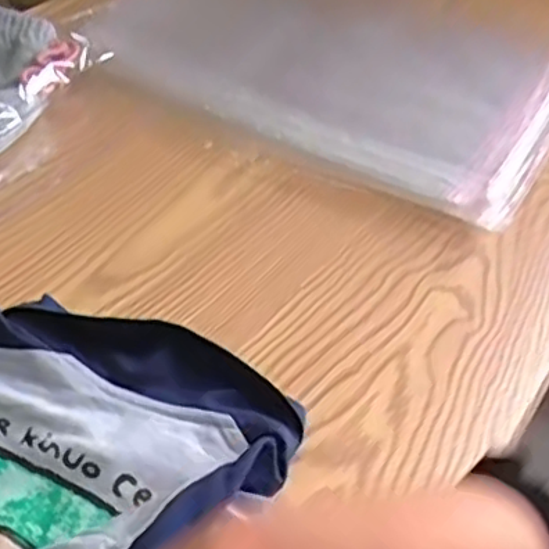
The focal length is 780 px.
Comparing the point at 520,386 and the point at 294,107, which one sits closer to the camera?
the point at 520,386

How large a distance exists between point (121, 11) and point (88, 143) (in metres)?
0.178

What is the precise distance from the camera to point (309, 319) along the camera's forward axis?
1.713ft

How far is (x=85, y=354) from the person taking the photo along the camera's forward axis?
45.9 centimetres

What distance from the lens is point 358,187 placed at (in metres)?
0.617

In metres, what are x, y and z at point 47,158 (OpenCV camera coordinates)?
(-0.177, -0.091, 0.608)

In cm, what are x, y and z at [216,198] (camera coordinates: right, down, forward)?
(-4.4, -5.7, 59.3)

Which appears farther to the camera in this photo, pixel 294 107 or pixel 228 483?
pixel 294 107

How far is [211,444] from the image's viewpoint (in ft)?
1.396

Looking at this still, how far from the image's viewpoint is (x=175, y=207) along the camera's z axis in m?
0.589

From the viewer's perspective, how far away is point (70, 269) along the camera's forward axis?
53.2 centimetres

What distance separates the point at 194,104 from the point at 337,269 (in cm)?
22.3

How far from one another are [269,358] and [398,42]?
425 mm

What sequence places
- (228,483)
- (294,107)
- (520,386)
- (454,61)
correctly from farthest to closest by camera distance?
(454,61)
(294,107)
(520,386)
(228,483)

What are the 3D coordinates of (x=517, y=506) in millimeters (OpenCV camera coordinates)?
(78, 75, 252)

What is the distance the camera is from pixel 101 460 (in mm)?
405

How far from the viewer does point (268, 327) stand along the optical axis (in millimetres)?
513

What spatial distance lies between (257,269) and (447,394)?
0.504 ft

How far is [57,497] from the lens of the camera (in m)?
0.397

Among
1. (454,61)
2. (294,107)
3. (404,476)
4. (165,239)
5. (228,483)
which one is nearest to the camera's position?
(228,483)

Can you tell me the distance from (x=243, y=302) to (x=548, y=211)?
0.292 m

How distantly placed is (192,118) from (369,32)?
233 millimetres

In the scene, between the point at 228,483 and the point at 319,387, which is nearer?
the point at 228,483
